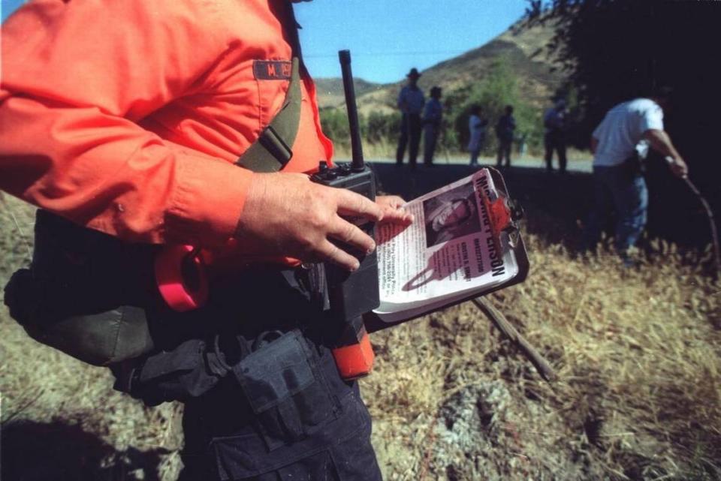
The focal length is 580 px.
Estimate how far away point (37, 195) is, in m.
1.01
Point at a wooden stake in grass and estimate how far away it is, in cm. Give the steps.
Pixel: (516, 338)
Opposite edges: (477, 297), (554, 379)
Size in the image = sqrt((554 - 477)^2 + (379 - 297)^2) = 112 px
True size: about 44.2 cm
Depth = focal length * true size / size in the image = 580 * 44.2 / 112 = 228.9 cm
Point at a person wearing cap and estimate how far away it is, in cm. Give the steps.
Pixel: (627, 168)
Opposite edges: (624, 264), (656, 90)
Size in the image = sqrt((656 - 624)^2 + (264 - 90)^2) = 177 px
True size: about 144.0 cm
Depth = focal length * true size / size in the image = 580 * 144.0 / 177 = 471.9 cm
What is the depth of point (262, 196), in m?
1.13
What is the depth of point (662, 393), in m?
2.63
